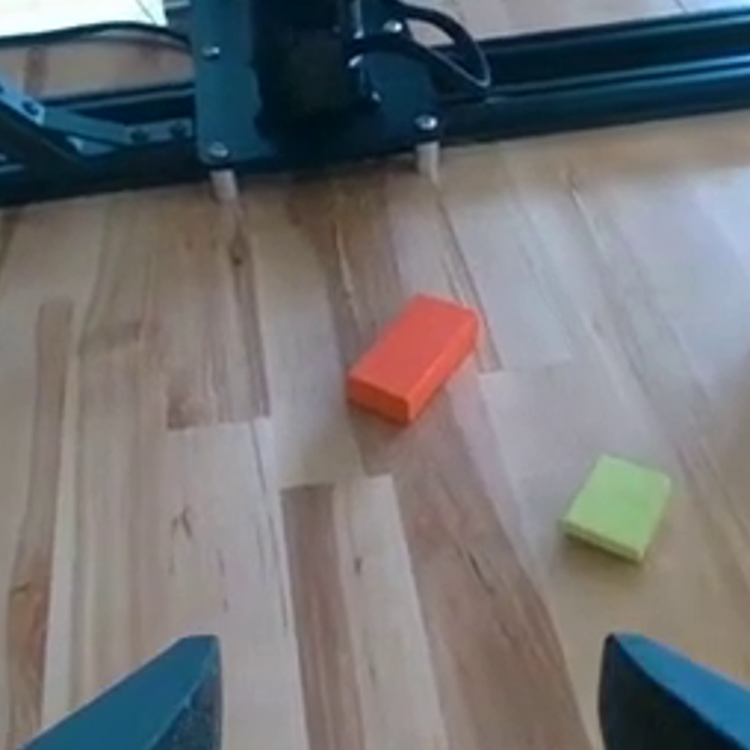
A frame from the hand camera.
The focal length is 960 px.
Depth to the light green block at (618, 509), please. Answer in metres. About 0.340 m
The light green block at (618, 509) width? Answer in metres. About 0.028 m
